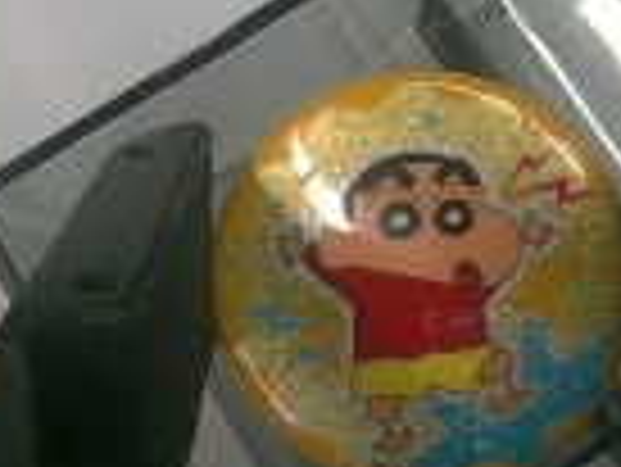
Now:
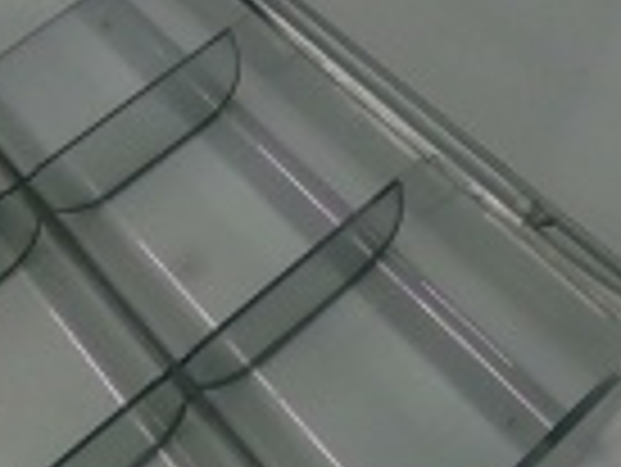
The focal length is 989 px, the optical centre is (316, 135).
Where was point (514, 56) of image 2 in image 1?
out of view
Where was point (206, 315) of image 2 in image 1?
out of view
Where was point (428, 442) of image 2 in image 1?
out of view
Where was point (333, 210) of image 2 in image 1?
out of view
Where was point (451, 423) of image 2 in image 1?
out of view
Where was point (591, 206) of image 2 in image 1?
out of view
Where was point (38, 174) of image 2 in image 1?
out of view
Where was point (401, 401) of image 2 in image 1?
out of view
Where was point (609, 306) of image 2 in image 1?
out of view
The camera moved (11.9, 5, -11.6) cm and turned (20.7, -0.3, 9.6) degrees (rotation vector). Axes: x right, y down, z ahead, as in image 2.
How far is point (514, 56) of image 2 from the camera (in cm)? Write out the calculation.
Match in image 1: out of view, so can't triangulate
Depth ~ 25.3 cm
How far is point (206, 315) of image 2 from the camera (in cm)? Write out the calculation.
Match in image 1: out of view, so can't triangulate
Depth ~ 22.2 cm
